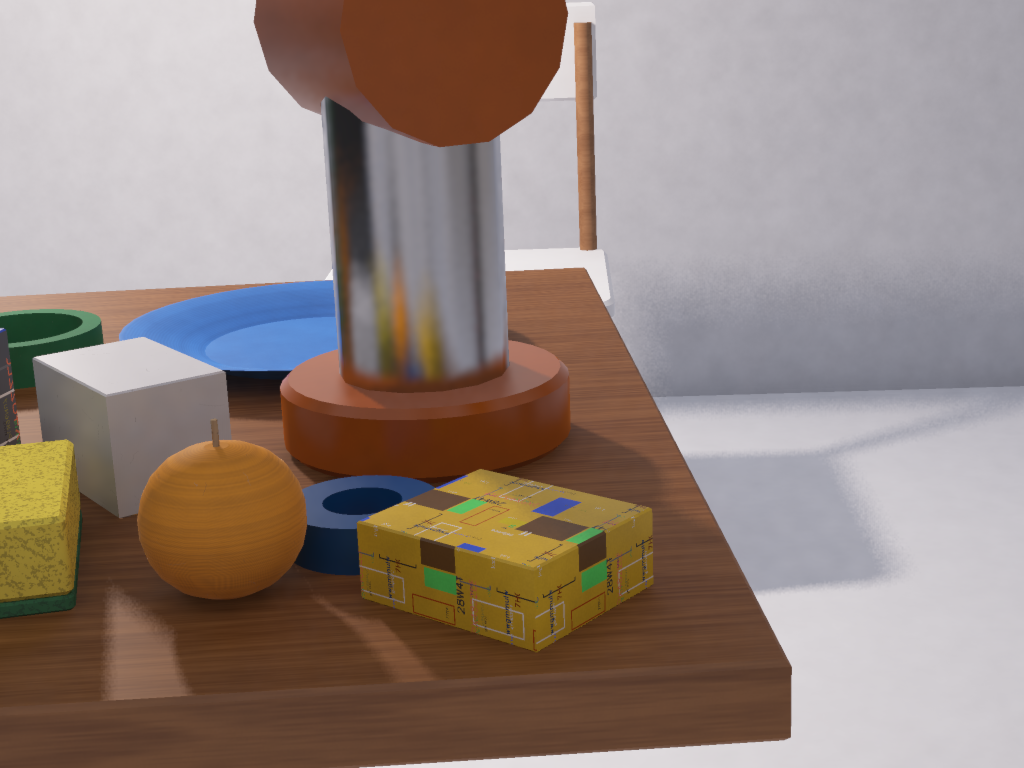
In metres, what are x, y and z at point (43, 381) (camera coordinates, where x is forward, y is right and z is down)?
(0.728, -0.213, -0.001)

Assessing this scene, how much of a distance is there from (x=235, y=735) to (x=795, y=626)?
181.9 centimetres

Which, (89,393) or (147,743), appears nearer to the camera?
(147,743)

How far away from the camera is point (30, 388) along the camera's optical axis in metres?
0.892

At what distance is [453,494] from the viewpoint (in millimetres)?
604

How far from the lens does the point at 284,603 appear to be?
58.9 centimetres

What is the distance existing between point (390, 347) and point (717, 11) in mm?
2589

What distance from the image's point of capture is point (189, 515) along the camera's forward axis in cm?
56.5

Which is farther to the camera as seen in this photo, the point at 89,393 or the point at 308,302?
the point at 308,302

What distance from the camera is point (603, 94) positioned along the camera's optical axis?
3.216m

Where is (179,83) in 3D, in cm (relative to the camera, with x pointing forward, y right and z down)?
(323.3, -67.3, -60.8)

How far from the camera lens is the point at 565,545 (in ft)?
1.803

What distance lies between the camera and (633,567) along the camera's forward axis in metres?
0.579

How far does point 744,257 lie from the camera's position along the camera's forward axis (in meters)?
3.299

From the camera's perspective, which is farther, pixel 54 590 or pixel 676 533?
pixel 676 533

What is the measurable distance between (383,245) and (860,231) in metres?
2.693

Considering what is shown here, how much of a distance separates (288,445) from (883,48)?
2663 mm
